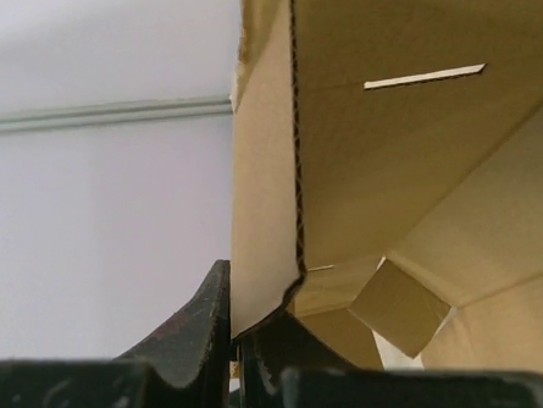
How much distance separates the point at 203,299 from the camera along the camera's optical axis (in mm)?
107

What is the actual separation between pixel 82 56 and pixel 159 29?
0.132 metres

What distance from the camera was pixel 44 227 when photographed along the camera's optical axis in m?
0.811

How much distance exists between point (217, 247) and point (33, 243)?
1.040 feet

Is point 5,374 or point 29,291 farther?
point 29,291

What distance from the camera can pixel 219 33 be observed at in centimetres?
75.3

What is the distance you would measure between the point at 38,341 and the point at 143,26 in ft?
1.715

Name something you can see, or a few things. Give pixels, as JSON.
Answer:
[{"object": "paper box", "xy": [406, 150]}]

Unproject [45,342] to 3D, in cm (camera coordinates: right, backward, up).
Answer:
(-36.5, -75.2, -22.4)

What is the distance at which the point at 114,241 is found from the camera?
82.6 cm

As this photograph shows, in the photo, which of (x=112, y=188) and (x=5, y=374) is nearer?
(x=5, y=374)

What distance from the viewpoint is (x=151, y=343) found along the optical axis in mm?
84

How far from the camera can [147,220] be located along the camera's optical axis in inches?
33.42

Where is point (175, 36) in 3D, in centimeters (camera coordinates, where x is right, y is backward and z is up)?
(-15.1, -73.9, 26.2)

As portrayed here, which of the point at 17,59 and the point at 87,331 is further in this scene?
the point at 87,331

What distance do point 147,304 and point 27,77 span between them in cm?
42.2

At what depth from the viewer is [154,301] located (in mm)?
805

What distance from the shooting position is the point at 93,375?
0.109ft
